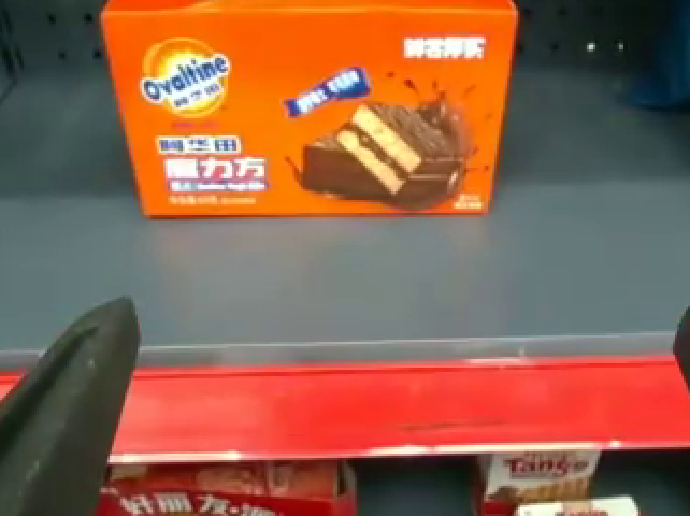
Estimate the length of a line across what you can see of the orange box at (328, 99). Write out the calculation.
True span ≈ 18.8 cm
Edges: (119, 99), (504, 99)
Span in the image = 504 − 119 = 385 px
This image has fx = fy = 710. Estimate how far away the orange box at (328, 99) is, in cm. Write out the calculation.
Depth = focal length × true span / span in the image = 710 × 18.8 / 385 = 34.7 cm
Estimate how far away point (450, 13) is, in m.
0.32
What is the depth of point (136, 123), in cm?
34.6
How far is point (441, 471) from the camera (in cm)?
75.6
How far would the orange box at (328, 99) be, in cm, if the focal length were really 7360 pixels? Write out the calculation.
Depth = focal length × true span / span in the image = 7360 × 18.8 / 385 = 359.4 cm
